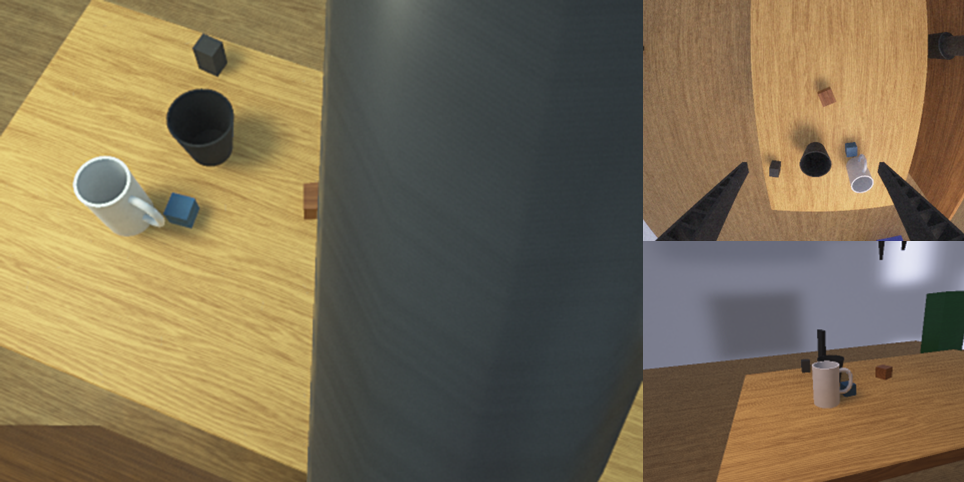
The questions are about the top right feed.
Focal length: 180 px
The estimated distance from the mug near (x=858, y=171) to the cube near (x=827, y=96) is 23cm.
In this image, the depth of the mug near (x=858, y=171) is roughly 47cm.
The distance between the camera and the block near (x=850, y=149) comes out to 49cm.
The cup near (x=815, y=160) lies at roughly 54cm from the camera.
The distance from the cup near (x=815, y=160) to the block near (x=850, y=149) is 11cm.
